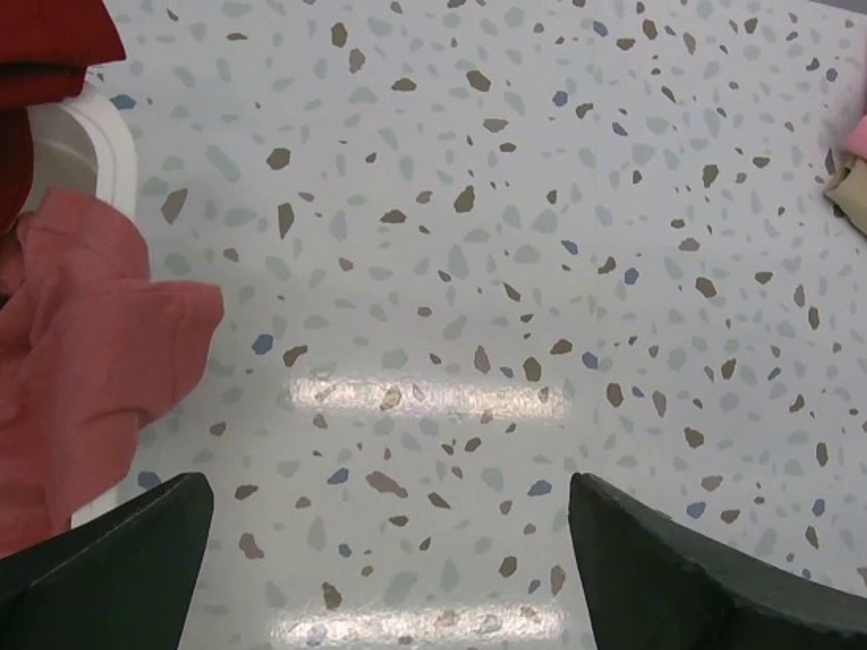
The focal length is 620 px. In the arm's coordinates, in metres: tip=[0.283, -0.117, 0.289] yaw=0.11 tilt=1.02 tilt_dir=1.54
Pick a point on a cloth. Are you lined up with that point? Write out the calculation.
Cloth: at (92, 348)
Spot straight below the gripper: (308, 484)
Gap right in the image ≈ -0.099 m
Gap up in the image ≈ 0.054 m
Image right, in the arm's axes = (cos(yaw), sin(yaw)) = (cos(0.11), sin(0.11)) = (0.994, 0.110)
Image up, in the arm's axes = (-sin(yaw), cos(yaw)) = (-0.110, 0.994)
Move = gap right · image right + gap up · image up = -0.099 · (0.994, 0.110) + 0.054 · (-0.110, 0.994) = (-0.104, 0.043) m
Target = tip + move = (0.283, -0.117) + (-0.104, 0.043) = (0.179, -0.074) m
Length of the move = √((-0.104)² + 0.043²) = 0.113 m
Lined up (within 0.02 m)? 0.113 ≥ 0.02, so no
